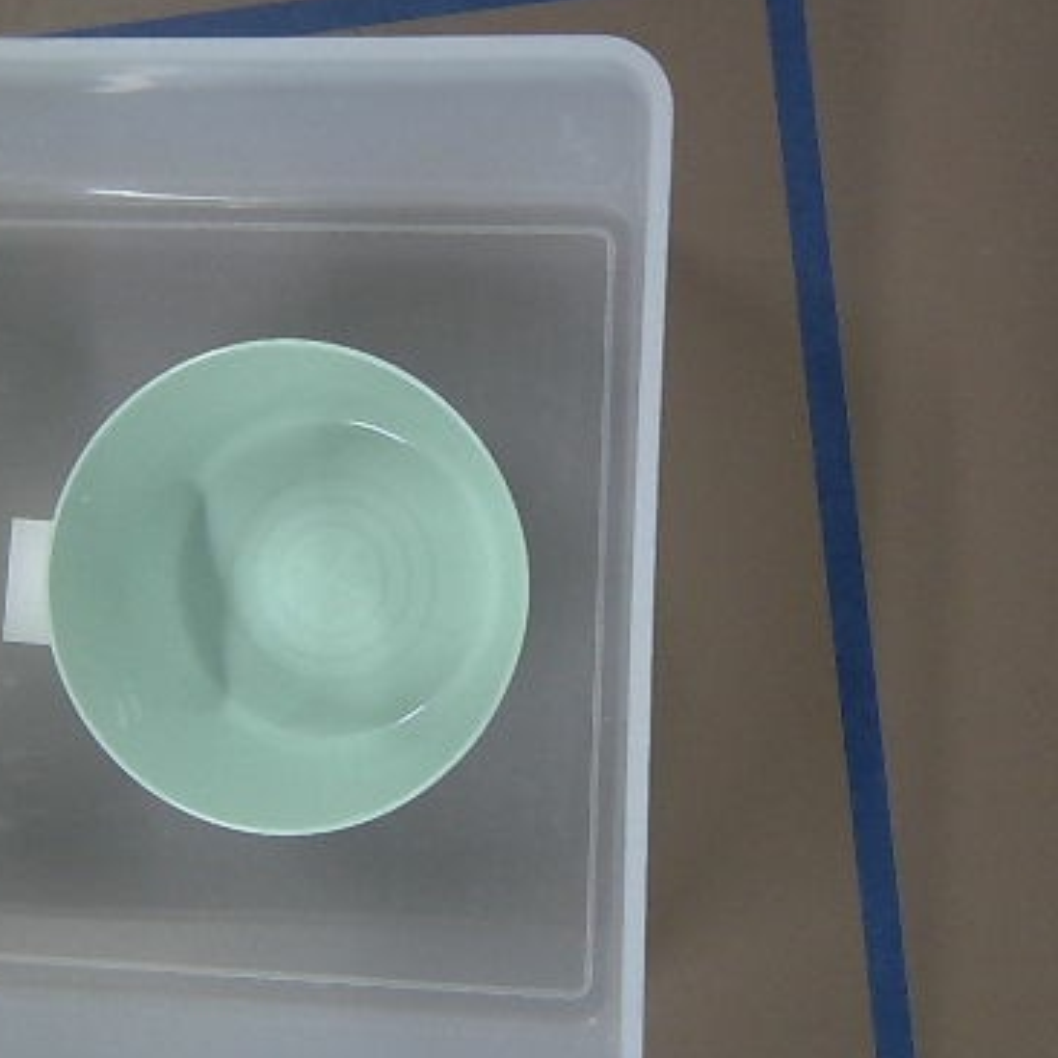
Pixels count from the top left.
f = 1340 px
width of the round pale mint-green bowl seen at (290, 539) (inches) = 5
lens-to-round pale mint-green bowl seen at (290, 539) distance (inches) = 15
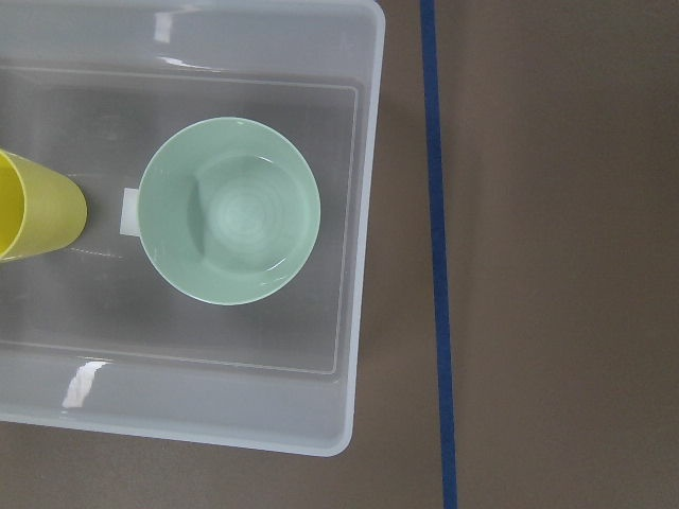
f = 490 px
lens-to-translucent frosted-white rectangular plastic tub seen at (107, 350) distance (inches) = 15
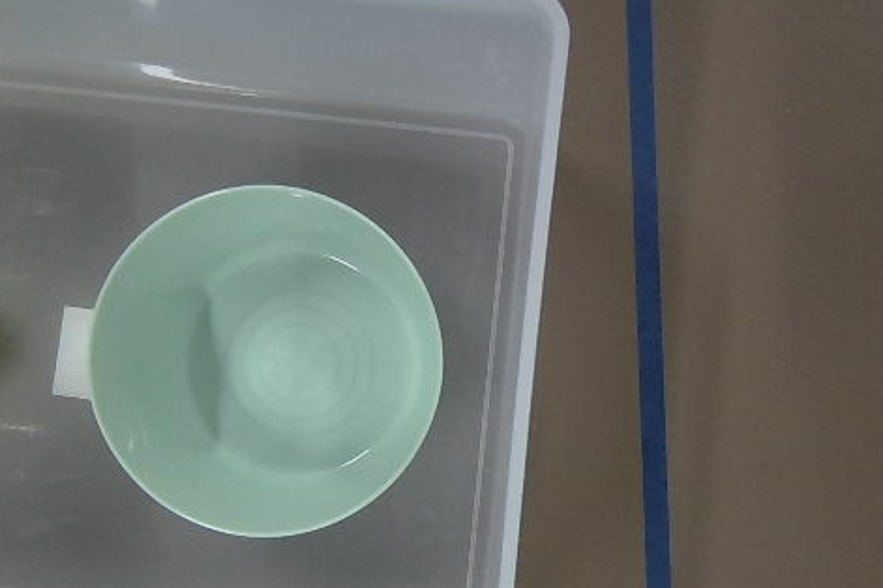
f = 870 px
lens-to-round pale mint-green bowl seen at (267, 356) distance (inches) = 13
